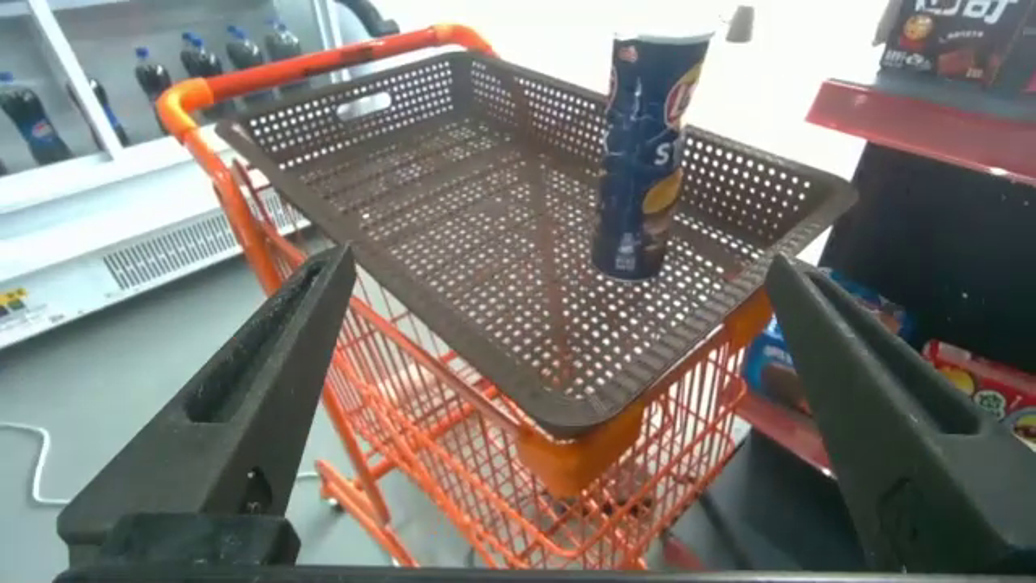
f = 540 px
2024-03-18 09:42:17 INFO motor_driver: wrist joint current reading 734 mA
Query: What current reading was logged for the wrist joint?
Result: 734 mA
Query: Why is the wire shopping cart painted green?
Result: The cart isn't green; it's orange.
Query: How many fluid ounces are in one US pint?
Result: 16 fluid ounces
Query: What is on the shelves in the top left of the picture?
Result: Bottles of dark drink with blue caps are on the shelves there.
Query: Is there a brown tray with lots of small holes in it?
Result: Yes, there is.
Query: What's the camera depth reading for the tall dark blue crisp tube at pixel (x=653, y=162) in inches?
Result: 15.0 in
